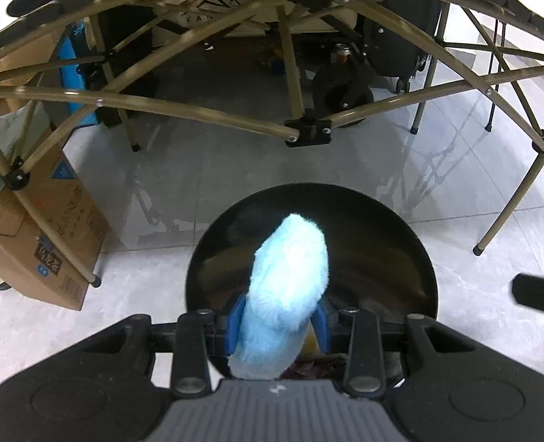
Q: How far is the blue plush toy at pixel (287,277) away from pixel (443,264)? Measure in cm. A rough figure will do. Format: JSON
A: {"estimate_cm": 55}
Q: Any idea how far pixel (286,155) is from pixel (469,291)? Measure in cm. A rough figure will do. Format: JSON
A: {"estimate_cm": 54}
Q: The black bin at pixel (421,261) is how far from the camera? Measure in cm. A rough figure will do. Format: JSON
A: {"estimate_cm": 25}
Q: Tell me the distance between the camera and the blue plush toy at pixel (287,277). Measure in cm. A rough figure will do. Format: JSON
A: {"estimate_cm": 12}
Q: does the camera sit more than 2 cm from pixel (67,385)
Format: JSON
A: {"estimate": true}
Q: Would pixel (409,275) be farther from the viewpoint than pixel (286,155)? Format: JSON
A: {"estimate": false}
